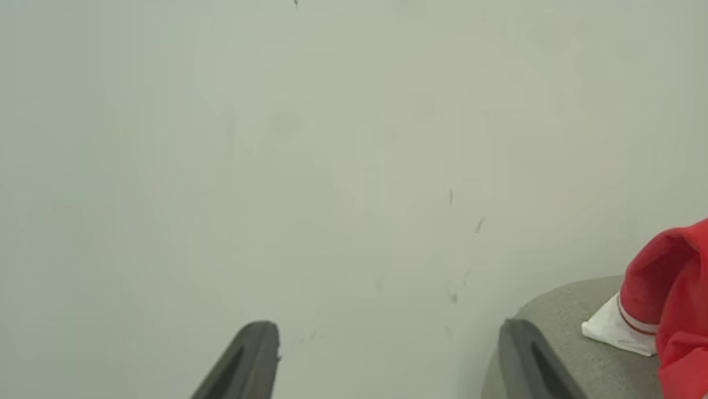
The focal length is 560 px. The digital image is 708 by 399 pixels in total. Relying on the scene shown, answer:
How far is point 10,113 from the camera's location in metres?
0.649

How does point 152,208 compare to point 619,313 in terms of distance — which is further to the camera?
point 152,208

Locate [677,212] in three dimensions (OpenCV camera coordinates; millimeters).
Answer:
(374, 10, 614)

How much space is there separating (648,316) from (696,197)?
0.332 meters

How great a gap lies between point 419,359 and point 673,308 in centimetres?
41.9

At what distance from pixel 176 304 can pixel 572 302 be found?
474mm

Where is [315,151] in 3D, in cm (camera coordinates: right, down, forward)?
(-4.0, -5.0, 63.3)

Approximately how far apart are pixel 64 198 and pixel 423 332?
0.445 m

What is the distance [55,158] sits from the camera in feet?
2.158

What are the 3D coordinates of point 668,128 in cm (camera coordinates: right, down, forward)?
(34.1, -7.9, 59.4)

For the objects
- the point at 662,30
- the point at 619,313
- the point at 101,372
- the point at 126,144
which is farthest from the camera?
the point at 101,372

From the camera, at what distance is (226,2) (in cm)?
60.4

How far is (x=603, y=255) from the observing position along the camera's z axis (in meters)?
0.636

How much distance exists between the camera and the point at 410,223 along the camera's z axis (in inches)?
25.41

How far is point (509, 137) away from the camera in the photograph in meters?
0.611

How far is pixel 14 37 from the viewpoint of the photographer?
2.061 feet

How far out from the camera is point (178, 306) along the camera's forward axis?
0.696 m

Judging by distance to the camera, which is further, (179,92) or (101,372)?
(101,372)

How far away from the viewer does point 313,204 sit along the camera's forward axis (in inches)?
25.56

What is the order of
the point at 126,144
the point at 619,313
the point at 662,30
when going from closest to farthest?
the point at 619,313, the point at 662,30, the point at 126,144

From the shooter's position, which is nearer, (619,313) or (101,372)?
(619,313)

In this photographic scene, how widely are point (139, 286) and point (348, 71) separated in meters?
0.357

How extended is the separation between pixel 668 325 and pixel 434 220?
350mm
